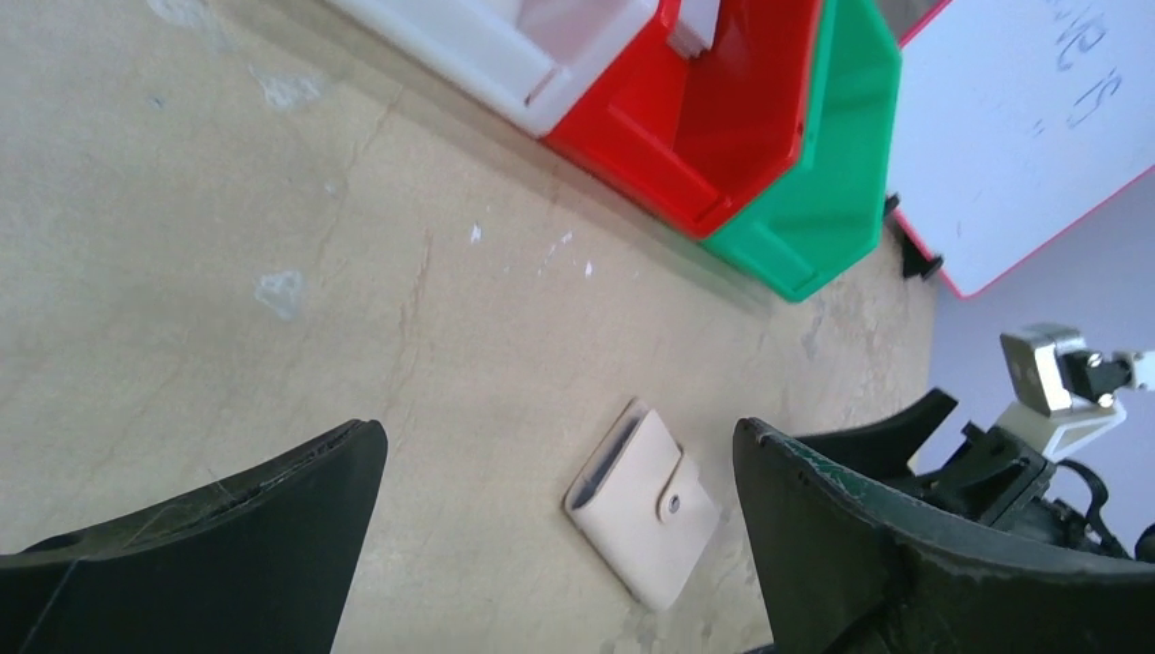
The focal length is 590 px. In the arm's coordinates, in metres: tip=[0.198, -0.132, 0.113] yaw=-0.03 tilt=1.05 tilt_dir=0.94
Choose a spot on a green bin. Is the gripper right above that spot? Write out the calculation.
Green bin: at (804, 232)
Spot straight below the gripper: (365, 390)
Offset right in the picture ~ 0.297 m
Offset up in the picture ~ 0.090 m
Picture right, in the arm's axes = (cos(yaw), sin(yaw)) = (cos(-0.03), sin(-0.03)) = (1.000, -0.030)
Picture up, in the arm's axes = (-sin(yaw), cos(yaw)) = (0.030, 1.000)
Move = offset right * picture right + offset up * picture up = 0.297 * (1.000, -0.030) + 0.090 * (0.030, 1.000) = (0.300, 0.081) m
Target = tip + move = (0.198, -0.132) + (0.300, 0.081) = (0.498, -0.051) m
Distance to move = sqrt(0.300**2 + 0.081**2) = 0.311 m
Lined up (within 0.02 m)? 0.311 >= 0.02, so no
